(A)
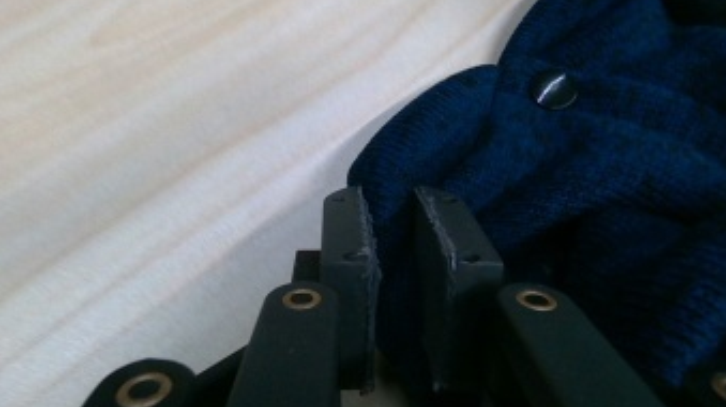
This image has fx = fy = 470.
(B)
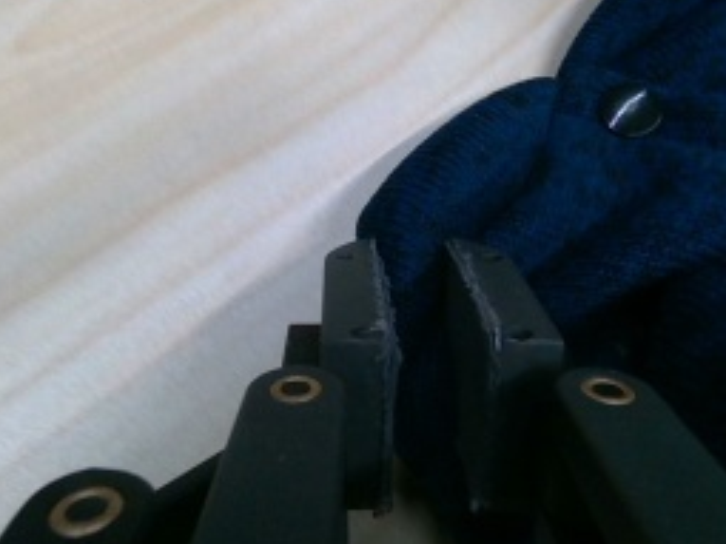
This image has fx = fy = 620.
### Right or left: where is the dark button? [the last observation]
Right.

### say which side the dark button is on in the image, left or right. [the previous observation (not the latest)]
Right.

